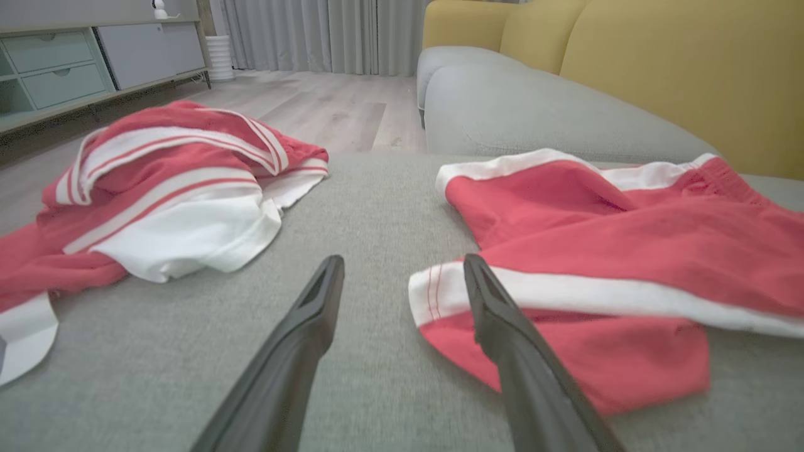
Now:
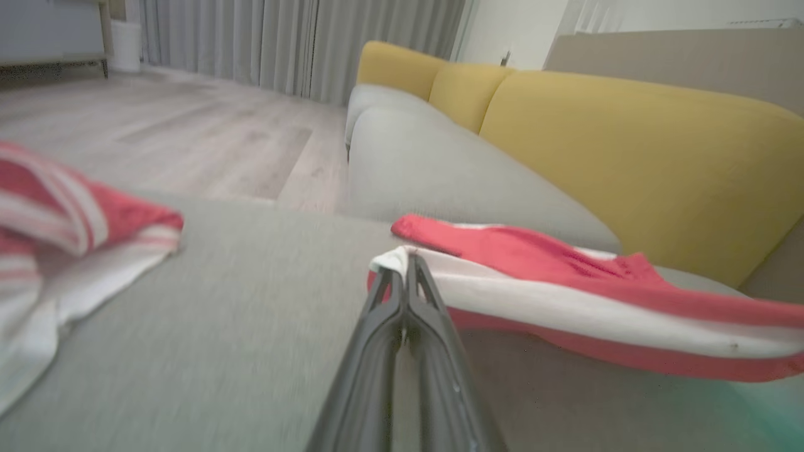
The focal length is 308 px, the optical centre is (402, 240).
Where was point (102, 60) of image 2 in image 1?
[204, 73]
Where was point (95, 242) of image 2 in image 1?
[282, 167]
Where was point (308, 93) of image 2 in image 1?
[377, 70]
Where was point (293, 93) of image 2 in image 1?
[363, 72]
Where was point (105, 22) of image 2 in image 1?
[201, 39]
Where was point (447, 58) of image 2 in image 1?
[516, 2]
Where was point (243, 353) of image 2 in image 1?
[389, 222]
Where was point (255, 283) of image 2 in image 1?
[385, 189]
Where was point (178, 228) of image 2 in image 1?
[326, 161]
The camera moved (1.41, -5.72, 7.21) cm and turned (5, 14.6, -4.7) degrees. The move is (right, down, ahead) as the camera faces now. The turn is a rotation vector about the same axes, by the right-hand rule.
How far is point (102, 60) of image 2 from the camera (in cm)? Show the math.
In image 1: (204, 73)
Lens distortion: too large to triangulate
Depth ≈ 201.2 cm
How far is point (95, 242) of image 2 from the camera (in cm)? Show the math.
In image 1: (282, 167)
Lens distortion: too large to triangulate
Depth ≈ 18.2 cm
